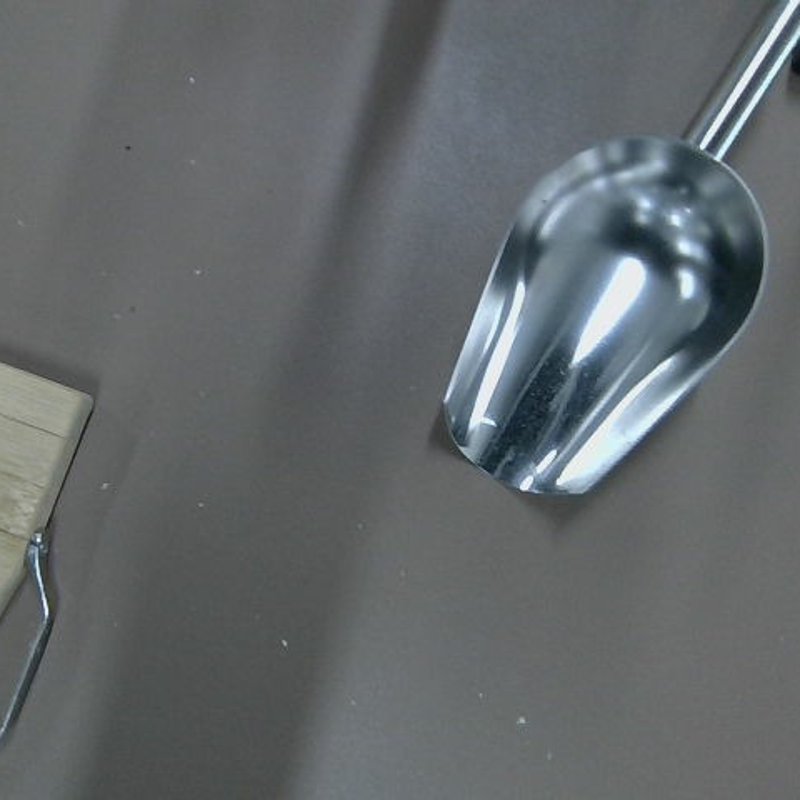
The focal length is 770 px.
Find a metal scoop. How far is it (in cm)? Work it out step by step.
Pixel: (624, 284)
Endpoints: (538, 183), (758, 286)
Apparent size = sqrt((758 - 538)^2 + (286 - 183)^2) = 243 px
Physical size ≈ 9.3 cm
Distance = focal length * physical size / apparent size = 770 * 9.3 / 243 = 29.5 cm
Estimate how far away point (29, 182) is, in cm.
35.7
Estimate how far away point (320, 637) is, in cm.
32.8
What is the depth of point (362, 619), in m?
0.33
